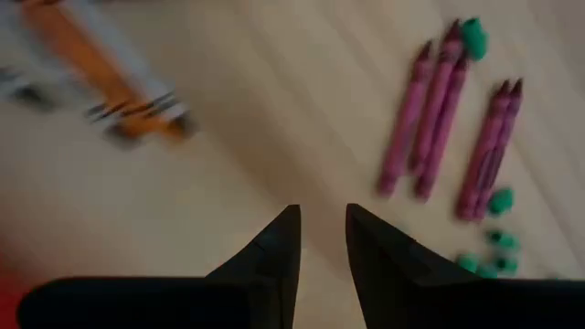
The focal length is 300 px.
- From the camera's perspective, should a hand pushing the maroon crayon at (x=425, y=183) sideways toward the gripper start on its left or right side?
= right
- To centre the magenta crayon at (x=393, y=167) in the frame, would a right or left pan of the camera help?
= right
